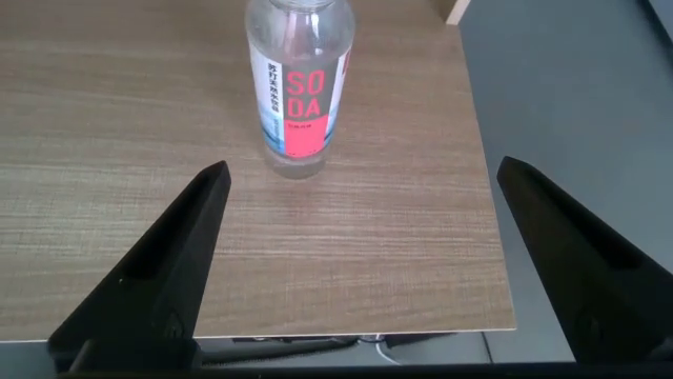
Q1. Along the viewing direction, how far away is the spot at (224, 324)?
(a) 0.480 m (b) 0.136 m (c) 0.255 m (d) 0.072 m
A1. (c)

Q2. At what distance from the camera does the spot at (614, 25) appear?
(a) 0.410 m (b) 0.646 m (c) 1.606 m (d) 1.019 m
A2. (c)

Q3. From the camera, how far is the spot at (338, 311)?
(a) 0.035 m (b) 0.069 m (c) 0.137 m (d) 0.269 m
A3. (d)

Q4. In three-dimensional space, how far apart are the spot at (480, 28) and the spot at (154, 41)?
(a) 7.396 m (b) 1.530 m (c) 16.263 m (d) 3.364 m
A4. (b)

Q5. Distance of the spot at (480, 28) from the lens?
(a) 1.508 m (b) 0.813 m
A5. (a)

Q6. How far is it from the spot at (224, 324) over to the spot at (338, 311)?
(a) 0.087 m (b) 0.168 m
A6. (a)

